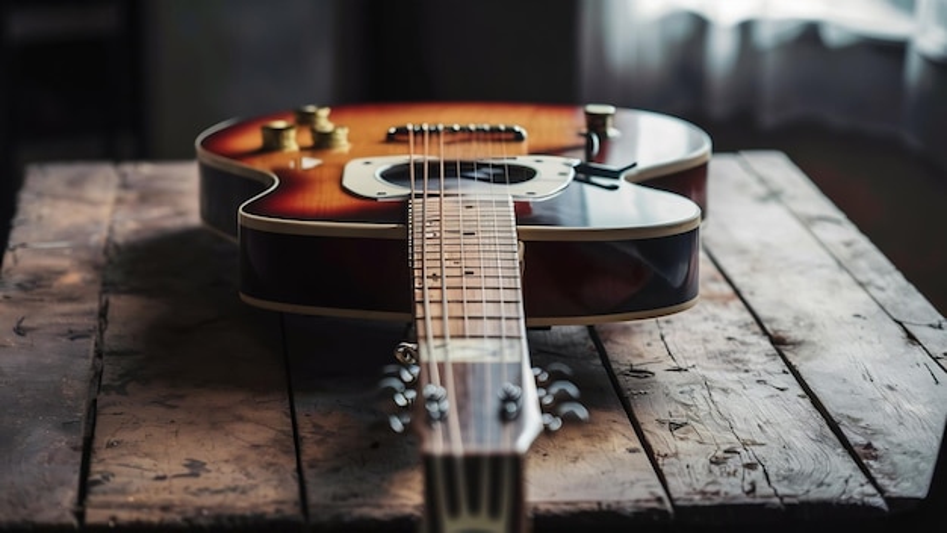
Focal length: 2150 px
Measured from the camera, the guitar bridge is 1.6 meters away.
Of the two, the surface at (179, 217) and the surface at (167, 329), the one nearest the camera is the surface at (167, 329).
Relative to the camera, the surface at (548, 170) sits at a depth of 1.5 meters.
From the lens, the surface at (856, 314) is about 1.5 meters away.
